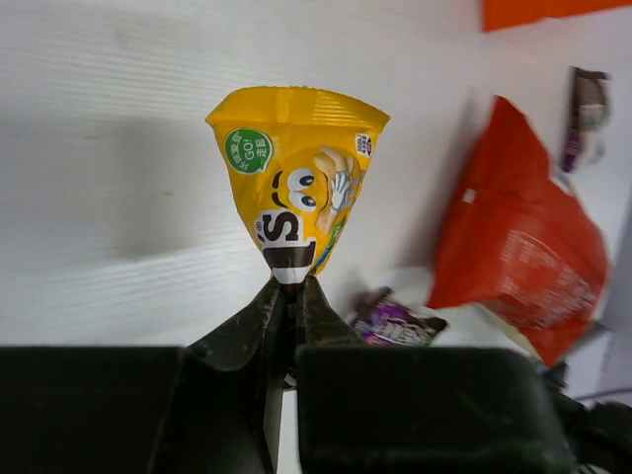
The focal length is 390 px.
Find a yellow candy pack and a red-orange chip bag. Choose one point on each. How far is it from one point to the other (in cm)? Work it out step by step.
Yellow candy pack: at (297, 145), depth ≈ 12.5 cm
Red-orange chip bag: at (523, 254), depth ≈ 30.8 cm
Offset in the image plane ≈ 18.0 cm
Depth offset = 30.8 - 12.5 = 18.3 cm
Distance = √(offset in the image plane² + depth offset²) = √(18.0² + 18.3²) = 25.7 cm
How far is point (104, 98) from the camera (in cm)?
19.2
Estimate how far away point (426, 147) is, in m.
0.332
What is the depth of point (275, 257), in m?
0.125
